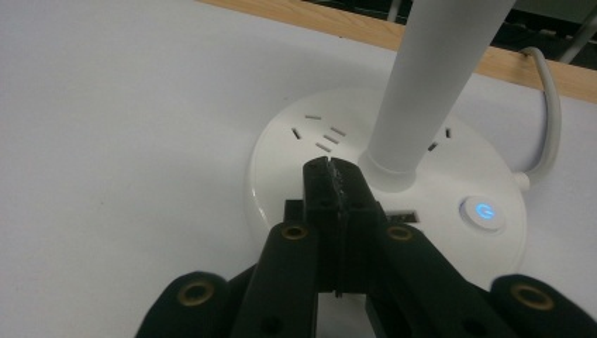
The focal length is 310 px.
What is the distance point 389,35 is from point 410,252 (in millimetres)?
289

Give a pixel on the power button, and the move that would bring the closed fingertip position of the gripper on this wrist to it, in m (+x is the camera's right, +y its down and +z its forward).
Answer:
(485, 211), offset (0.062, 0.008, 0.003)

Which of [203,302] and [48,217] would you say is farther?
[48,217]

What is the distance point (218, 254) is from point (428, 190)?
0.298 feet

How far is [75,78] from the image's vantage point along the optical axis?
19.7 cm

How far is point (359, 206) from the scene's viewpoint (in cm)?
7.9

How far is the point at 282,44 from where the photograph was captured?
24.1cm

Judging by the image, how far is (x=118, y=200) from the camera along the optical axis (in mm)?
144

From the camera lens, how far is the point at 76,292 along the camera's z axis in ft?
0.385

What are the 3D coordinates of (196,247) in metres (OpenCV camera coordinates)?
(-0.044, 0.034, 0.132)

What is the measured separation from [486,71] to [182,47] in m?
0.263

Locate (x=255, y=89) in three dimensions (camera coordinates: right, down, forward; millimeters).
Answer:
(-28, -53, 203)

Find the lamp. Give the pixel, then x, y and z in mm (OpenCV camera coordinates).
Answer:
[394,197], at (38, 11, 119)

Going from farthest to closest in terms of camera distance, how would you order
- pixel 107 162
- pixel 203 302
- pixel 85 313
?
pixel 107 162
pixel 85 313
pixel 203 302

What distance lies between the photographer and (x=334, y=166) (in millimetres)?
99

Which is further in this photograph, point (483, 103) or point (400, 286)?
point (483, 103)

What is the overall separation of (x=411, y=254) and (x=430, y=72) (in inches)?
1.99

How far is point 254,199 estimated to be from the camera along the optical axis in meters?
0.116

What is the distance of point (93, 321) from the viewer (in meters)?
0.112
